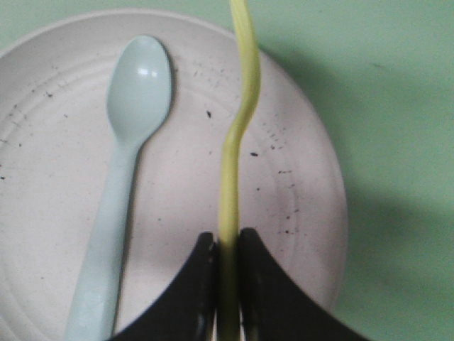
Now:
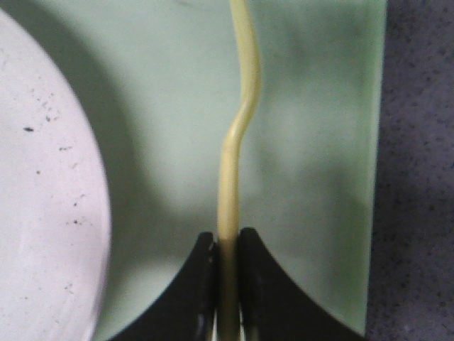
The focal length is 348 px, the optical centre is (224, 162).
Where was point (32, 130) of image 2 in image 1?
[256, 155]
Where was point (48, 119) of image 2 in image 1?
[273, 148]
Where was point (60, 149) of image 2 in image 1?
[279, 172]
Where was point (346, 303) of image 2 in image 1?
out of view
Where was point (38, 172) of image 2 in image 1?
[258, 189]
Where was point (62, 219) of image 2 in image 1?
[274, 228]
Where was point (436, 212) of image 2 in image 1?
out of view
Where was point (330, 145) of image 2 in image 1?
out of view
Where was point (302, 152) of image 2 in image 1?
out of view
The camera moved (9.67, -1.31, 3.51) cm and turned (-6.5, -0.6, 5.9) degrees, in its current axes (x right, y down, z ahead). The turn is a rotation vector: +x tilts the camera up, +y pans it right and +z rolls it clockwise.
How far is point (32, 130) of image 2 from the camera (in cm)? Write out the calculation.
In image 1: (256, 155)
Lens distortion: small
Without the rotation = (256, 155) rotated by (6.5, 0.6, -5.9) degrees = (257, 112)
Disparity in x = 257 - 32 = 225 px
Pixels from centre = 257 - 224 = 33 px
Depth = (focal length * move right - pixels from centre * move ahead) / disparity = (348 * 9.67 - 33 * 3.51) / 225 = (3365.16 - 115.83) / 225 = 3249.33 / 225 = 14.4 cm
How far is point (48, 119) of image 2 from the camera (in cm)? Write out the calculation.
In image 1: (273, 148)
Lens distortion: small
Without the rotation = (273, 148) rotated by (6.5, 0.6, -5.9) degrees = (274, 103)
Disparity in x = 274 - 48 = 226 px
Pixels from centre = 274 - 224 = 50 px
Depth = (focal length * move right - pixels from centre * move ahead) / disparity = (348 * 9.67 - 50 * 3.51) / 226 = (3365.16 - 175.5) / 226 = 3189.66 / 226 = 14.1 cm
